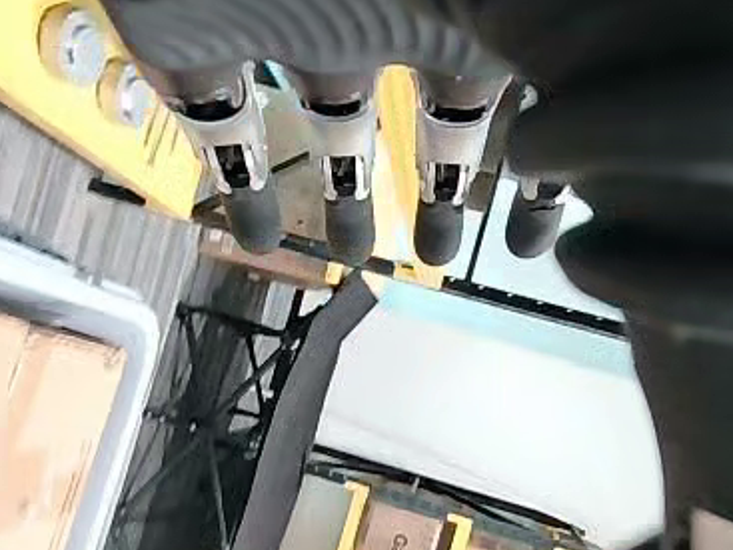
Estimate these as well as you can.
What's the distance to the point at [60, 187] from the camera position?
Its depth is about 115 centimetres.
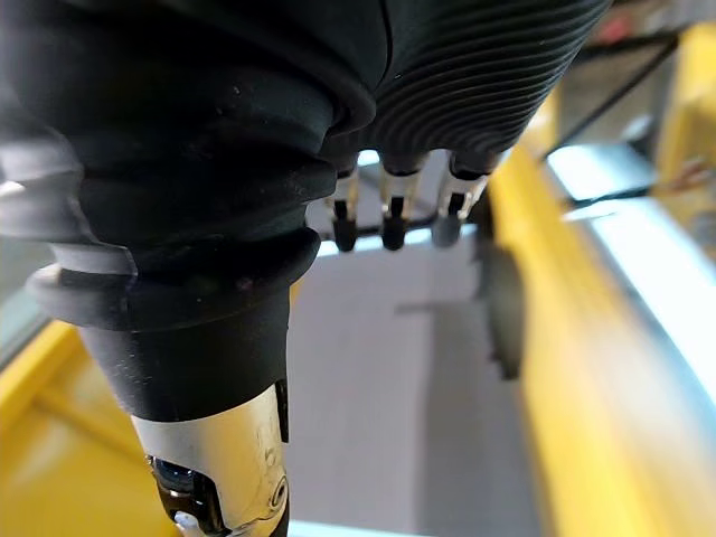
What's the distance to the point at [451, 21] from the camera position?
Its depth is about 7 centimetres.
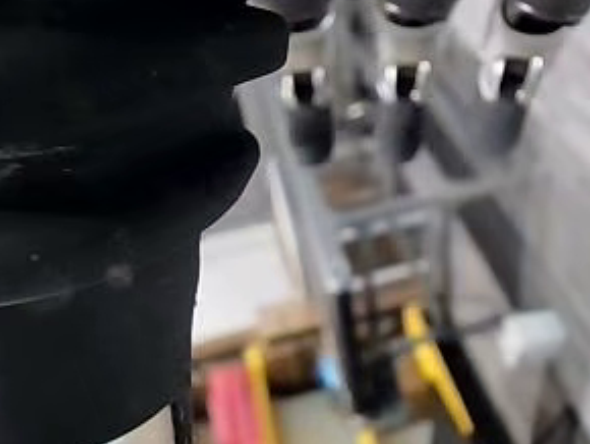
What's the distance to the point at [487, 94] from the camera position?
Its depth is about 15 centimetres.
